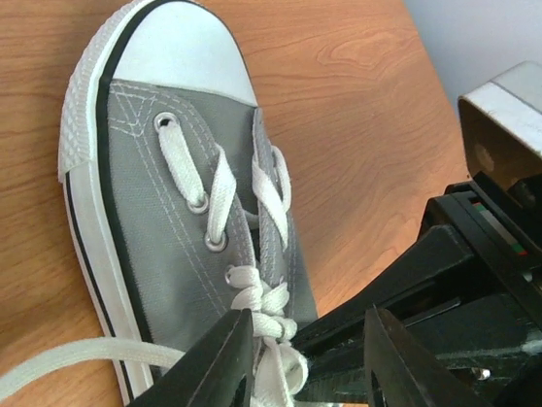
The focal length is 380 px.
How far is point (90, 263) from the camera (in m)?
0.138
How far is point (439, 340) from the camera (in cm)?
12.1
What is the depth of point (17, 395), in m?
0.121
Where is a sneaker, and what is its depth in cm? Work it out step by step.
Location: (173, 177)
Edges: (76, 248), (291, 199)
Size in the image = sqrt((291 - 76)**2 + (248 - 199)**2) = 221 px
True size ~ 8.4 cm
Depth = focal length * true size / size in the image = 380 * 8.4 / 221 = 14.4 cm
